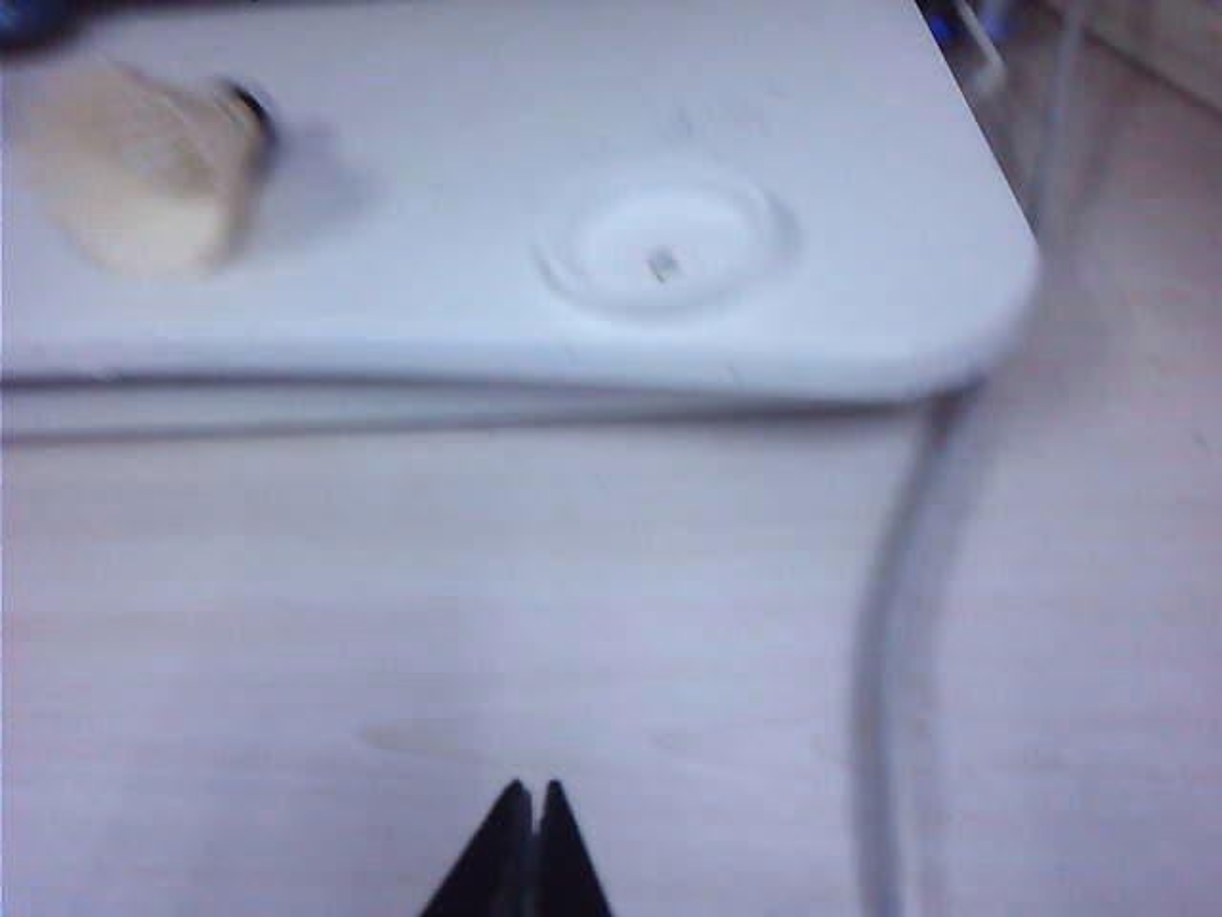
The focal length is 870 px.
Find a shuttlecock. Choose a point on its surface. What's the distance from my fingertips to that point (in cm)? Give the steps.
Where the fingertips would meet: at (540, 793), depth ≈ 9.6 cm
Shuttlecock: at (140, 172), depth ≈ 28.5 cm
Forward = object depth - fingertip depth = 28.5 - 9.6 = 18.9 cm
Right of the fingertips ≈ -14.8 cm
Down from the fingertips ≈ -12.9 cm
Total distance = √(forward² + right² + down²) = √(18.9² + (-14.8)² + (-12.9)²) = 27.3 cm
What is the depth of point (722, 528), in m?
0.264
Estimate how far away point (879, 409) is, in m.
0.290
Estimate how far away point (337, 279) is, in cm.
26.9
